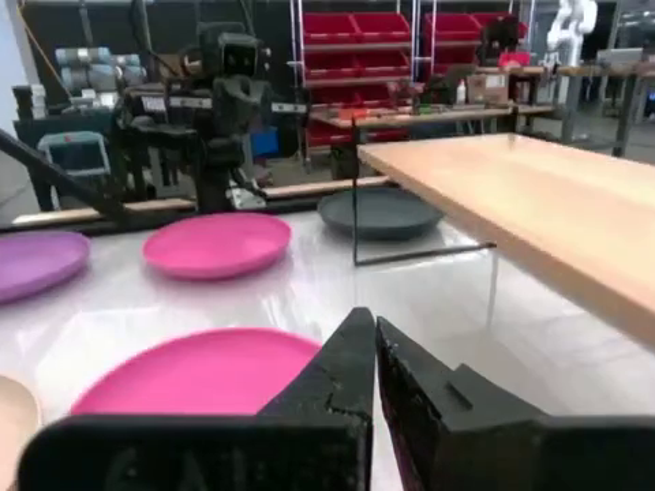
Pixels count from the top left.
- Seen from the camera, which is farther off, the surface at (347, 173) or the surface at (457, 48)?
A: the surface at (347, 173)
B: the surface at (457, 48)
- B
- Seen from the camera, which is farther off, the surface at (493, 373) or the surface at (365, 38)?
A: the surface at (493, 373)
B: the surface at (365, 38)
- B
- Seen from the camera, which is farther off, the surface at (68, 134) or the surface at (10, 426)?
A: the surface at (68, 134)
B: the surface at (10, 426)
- A
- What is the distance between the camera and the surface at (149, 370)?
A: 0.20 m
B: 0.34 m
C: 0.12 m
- B
